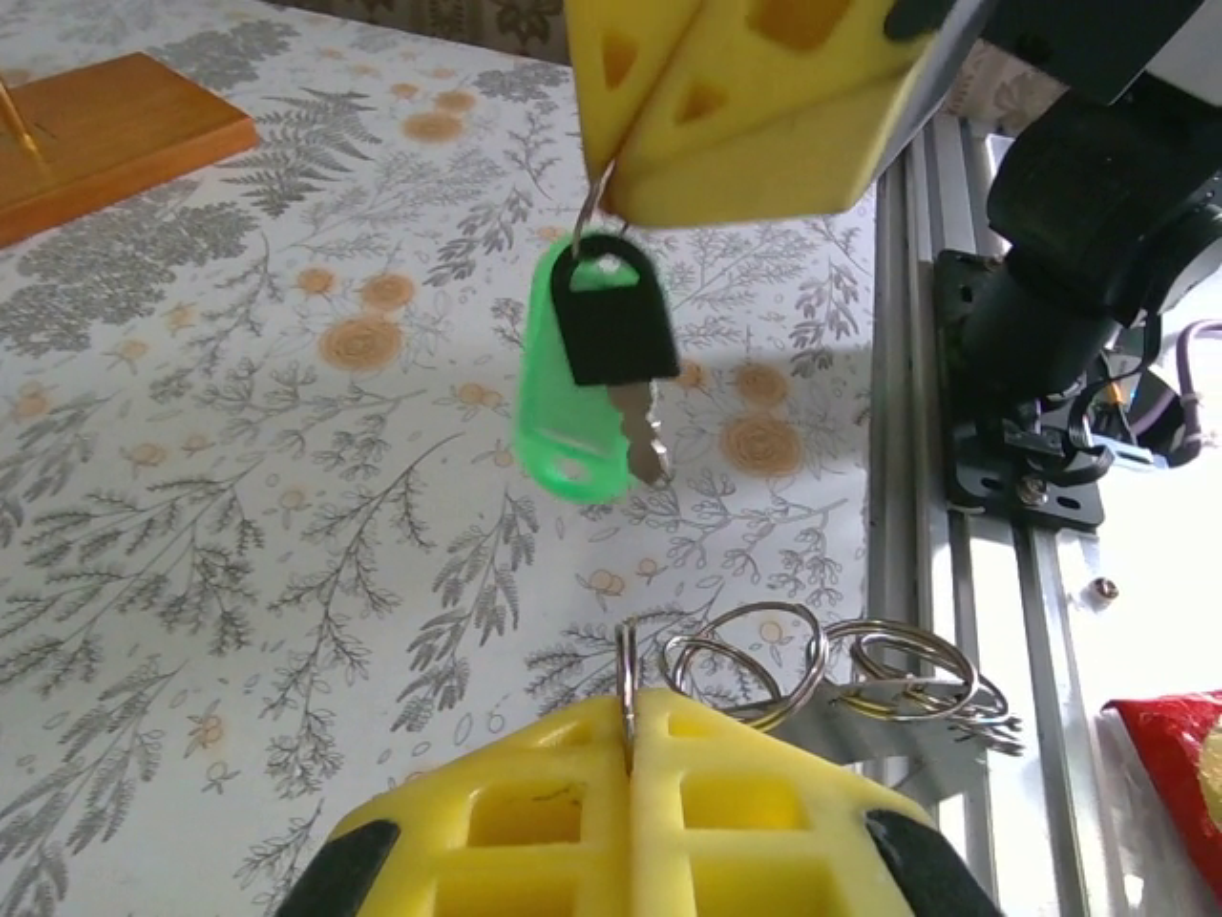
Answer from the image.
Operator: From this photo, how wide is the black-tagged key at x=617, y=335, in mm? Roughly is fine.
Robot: Best guess: 16 millimetres.
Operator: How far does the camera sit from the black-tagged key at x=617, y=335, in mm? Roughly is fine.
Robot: About 107 millimetres.
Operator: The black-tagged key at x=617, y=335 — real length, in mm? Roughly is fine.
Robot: Probably 23 millimetres.
